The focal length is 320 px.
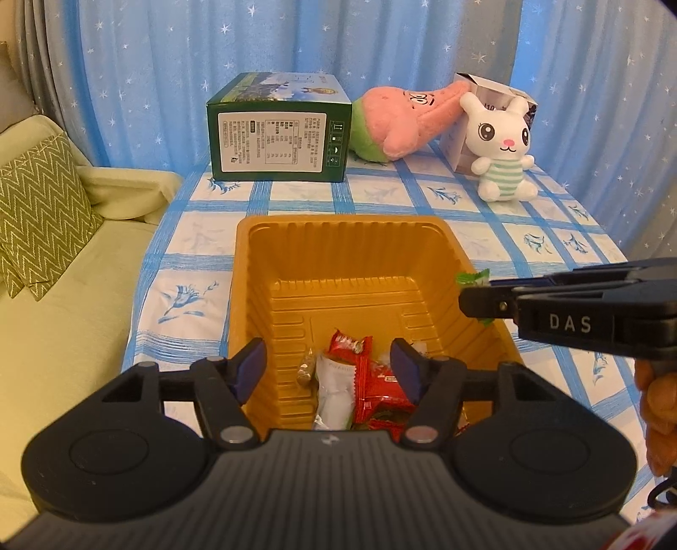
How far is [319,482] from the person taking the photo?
47 mm

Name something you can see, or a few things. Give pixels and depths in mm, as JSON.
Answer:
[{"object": "orange plastic tray", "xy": [343, 249], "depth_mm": 315}, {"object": "small carton", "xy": [487, 90], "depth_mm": 435}, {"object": "pink plush", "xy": [402, 120], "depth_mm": 465}, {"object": "green box", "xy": [279, 126], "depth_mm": 403}, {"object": "small brown candy", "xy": [307, 368], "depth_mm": 237}, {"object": "white packet", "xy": [334, 394], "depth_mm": 219}]

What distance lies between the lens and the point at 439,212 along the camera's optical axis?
0.444 meters

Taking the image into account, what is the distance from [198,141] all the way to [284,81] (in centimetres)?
50.1

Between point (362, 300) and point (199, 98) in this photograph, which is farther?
point (199, 98)

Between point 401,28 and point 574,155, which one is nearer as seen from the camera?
point 401,28

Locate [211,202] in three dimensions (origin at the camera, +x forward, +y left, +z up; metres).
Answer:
(0.410, 0.164, 0.090)

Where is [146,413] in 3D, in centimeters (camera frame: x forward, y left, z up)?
(6.0, 4.4, -3.5)

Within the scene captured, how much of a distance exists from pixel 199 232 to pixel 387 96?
0.382 m

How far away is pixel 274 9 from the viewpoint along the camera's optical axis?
54.5 cm

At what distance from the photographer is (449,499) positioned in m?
0.040

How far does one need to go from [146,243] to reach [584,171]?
1316 mm

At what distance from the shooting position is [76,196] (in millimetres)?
735

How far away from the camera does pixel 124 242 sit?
0.814 meters

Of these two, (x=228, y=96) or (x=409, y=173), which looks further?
(x=409, y=173)

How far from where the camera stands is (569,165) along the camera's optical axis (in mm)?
679

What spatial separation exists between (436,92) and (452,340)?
1.458 ft

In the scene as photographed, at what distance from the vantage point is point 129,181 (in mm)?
808
